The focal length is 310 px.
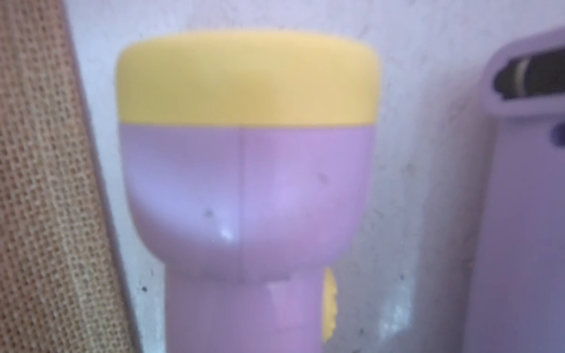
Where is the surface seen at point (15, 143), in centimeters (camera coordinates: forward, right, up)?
(7.5, -7.1, 0.8)

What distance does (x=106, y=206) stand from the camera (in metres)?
0.09

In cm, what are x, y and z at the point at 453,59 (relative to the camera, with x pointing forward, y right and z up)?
(7.8, 3.7, 2.4)

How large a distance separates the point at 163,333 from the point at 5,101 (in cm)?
7.7

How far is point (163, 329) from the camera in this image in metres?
0.09

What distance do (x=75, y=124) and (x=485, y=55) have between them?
10.4 cm

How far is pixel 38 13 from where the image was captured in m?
0.08

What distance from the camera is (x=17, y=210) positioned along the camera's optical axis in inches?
2.96

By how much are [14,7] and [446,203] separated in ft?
0.39

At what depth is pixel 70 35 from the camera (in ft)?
0.27

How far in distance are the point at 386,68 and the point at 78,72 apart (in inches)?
3.20

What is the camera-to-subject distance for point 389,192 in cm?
8.3

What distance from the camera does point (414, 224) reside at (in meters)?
0.08

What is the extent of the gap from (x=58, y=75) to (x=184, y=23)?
0.124ft

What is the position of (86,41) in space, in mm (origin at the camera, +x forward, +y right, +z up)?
(83, -54, 34)

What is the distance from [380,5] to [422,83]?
0.02 metres

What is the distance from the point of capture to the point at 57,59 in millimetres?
81

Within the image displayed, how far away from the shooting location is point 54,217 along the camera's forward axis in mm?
82
